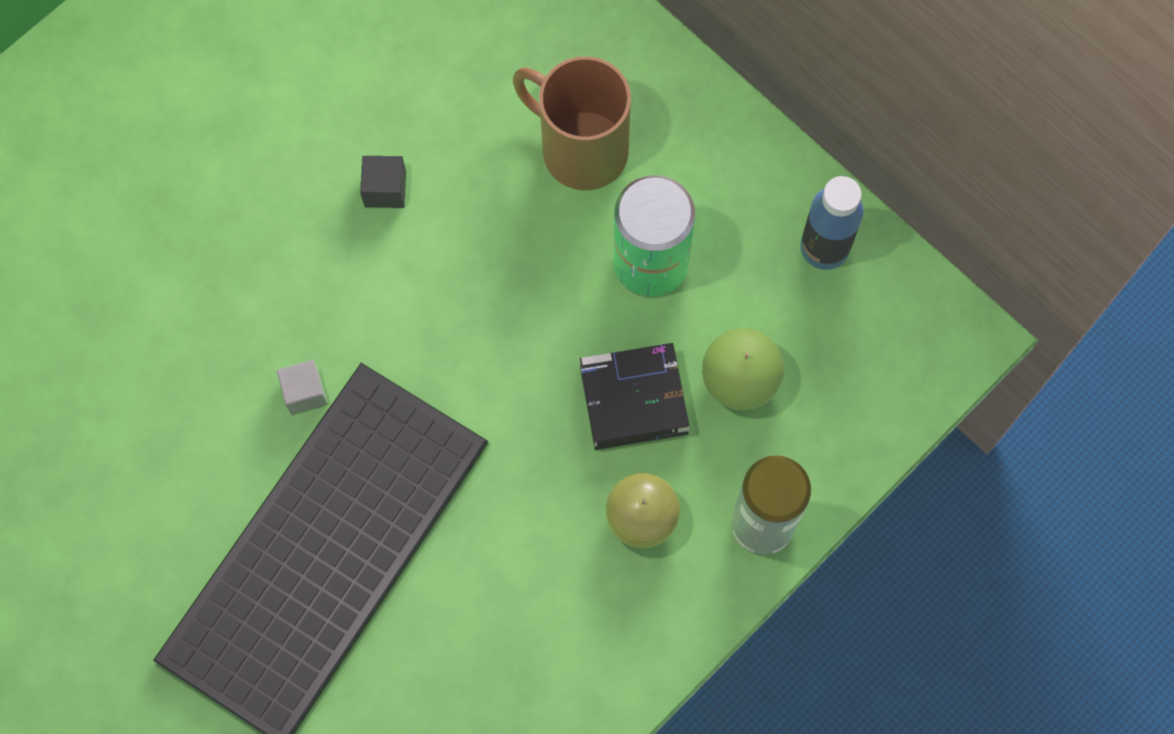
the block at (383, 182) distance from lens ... 5.3 ft
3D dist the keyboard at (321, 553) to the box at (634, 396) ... 1.0 ft
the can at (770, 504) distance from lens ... 4.7 ft
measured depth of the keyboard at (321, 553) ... 5.0 ft
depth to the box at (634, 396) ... 5.1 ft
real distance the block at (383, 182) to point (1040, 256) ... 2.4 ft
